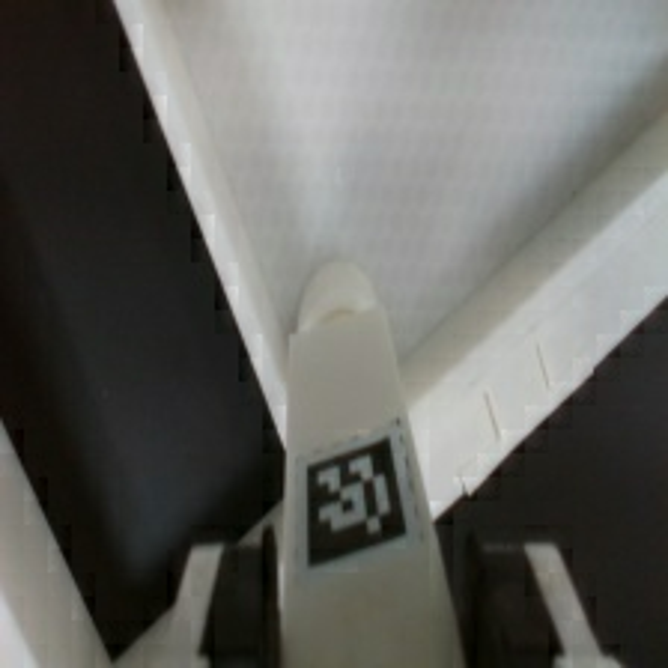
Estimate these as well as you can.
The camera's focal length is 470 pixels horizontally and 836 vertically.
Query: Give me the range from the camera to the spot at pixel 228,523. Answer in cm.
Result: I'd say 19.8 centimeters.
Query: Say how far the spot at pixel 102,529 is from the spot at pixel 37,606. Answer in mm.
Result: Close to 27 millimeters.
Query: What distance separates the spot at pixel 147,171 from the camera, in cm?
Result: It's 17.6 centimeters away.
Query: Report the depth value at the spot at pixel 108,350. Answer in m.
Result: I'd say 0.185 meters.
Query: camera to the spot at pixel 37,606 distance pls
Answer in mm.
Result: The spot at pixel 37,606 sits about 179 millimeters away.
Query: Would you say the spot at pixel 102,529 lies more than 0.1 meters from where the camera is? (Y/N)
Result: Y
